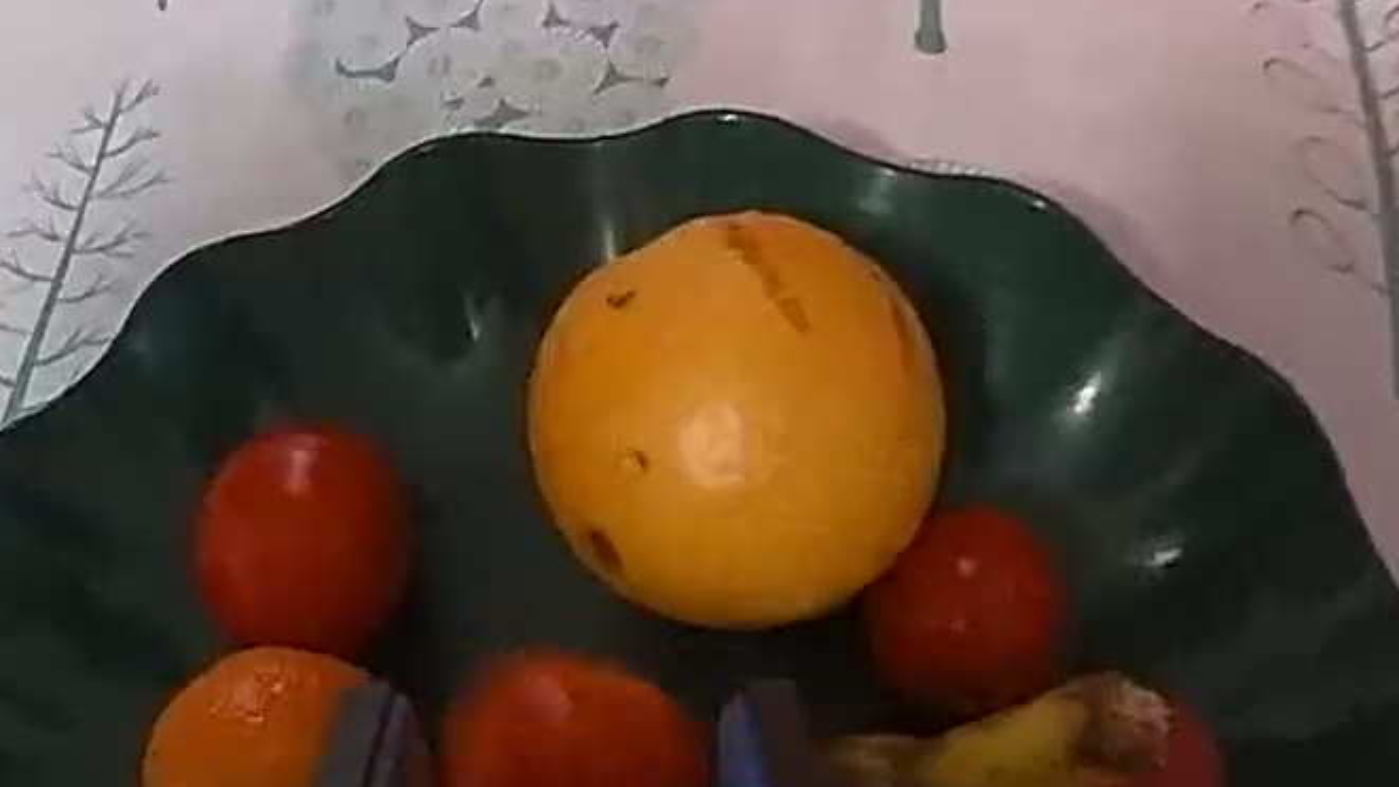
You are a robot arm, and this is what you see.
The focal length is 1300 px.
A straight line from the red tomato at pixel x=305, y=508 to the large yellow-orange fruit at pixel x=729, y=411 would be 6 centimeters long.
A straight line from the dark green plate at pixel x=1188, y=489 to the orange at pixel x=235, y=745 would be 13 centimeters long.
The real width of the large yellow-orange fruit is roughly 5 centimeters.
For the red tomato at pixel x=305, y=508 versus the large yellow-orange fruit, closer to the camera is the large yellow-orange fruit.
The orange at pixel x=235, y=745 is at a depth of 16 centimeters.
